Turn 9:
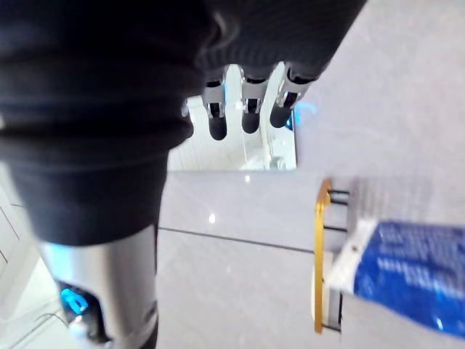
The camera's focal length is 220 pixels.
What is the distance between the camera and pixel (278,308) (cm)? about 60.8 cm
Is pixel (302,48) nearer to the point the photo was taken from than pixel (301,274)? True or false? true
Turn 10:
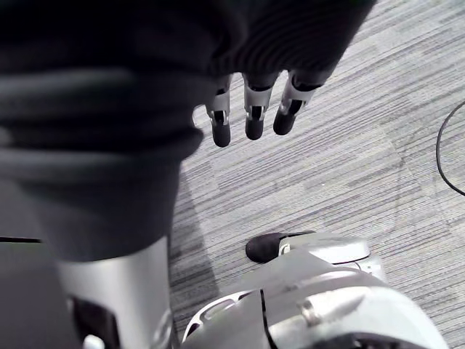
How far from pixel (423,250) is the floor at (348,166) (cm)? about 27.0 cm
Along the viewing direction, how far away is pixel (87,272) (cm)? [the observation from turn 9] about 6.7 cm
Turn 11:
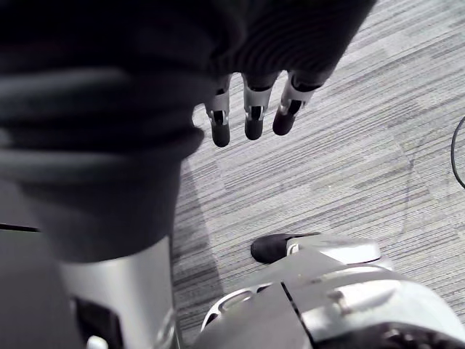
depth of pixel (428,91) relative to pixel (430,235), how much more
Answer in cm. about 8.9 cm
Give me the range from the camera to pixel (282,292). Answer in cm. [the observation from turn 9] about 58.7 cm
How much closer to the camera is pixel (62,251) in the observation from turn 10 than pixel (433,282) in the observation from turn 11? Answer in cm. 45.4 cm
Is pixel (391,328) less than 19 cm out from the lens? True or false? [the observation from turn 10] true
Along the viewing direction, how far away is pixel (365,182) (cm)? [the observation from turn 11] about 61.6 cm
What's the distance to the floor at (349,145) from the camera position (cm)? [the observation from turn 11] about 65.4 cm
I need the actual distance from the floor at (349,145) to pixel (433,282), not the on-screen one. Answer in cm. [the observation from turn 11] about 39.6 cm
